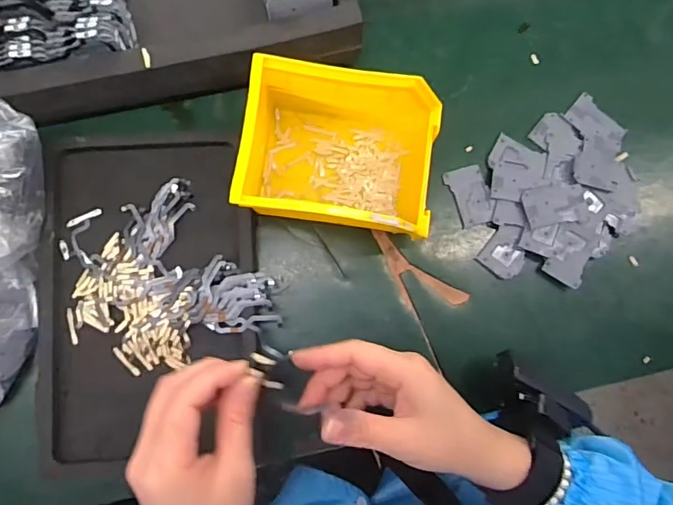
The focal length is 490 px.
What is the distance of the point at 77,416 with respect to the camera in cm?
35.7

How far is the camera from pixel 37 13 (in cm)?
34.2

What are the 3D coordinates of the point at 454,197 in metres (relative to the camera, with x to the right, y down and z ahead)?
(0.096, -0.044, 0.397)

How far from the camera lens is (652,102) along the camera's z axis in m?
0.409

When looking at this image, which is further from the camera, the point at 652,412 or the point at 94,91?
the point at 652,412

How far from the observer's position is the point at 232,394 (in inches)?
10.80

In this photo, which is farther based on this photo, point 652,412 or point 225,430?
point 652,412

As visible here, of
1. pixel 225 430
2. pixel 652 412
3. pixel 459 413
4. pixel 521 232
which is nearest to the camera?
pixel 225 430

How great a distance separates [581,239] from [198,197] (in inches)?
11.75

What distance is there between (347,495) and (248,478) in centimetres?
27.1

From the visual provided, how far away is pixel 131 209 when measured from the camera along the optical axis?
36.9cm

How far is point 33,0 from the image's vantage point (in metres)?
0.341

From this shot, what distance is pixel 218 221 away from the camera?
37.2 centimetres

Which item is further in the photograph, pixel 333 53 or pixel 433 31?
pixel 433 31

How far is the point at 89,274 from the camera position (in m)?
0.365

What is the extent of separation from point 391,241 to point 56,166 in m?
0.261

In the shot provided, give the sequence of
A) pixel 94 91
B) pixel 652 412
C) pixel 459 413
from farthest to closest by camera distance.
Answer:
pixel 652 412 > pixel 94 91 > pixel 459 413

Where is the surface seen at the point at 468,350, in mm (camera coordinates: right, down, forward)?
(105, 78, 390)

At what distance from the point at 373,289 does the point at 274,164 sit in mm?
127

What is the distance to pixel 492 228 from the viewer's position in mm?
392

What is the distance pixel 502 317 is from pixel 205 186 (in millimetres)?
252

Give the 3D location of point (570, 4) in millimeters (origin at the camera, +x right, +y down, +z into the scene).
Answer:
(200, -212, 416)

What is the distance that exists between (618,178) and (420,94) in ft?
0.598
